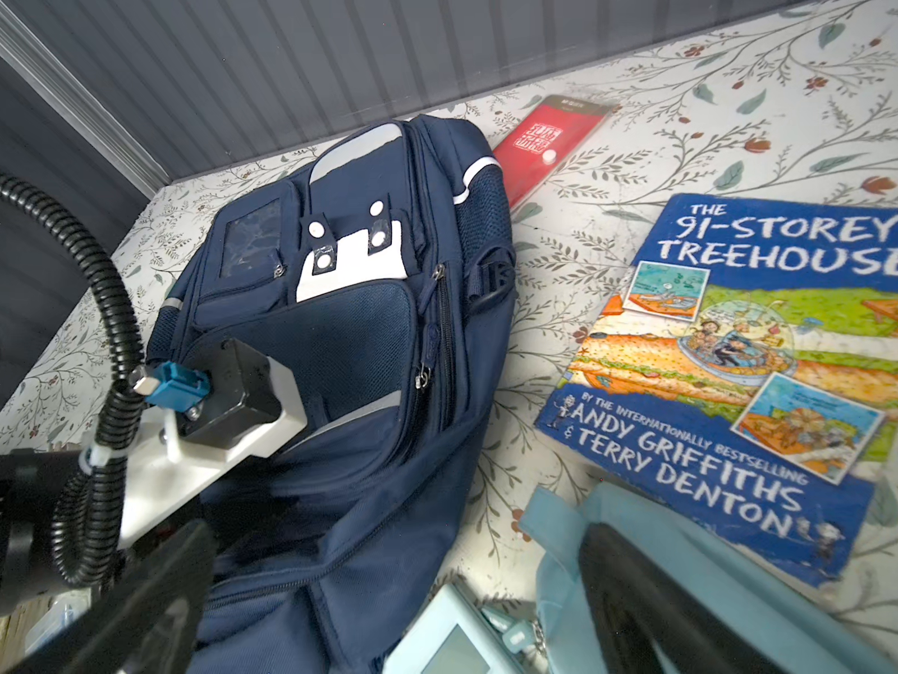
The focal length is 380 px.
If the robot grabbed at the view's centre and missed the book at x=731, y=391, which way should the next attempt move, left or right?

right

If I add a logo on one half, which half makes it overlap the book at x=731, y=391, left or right?

right

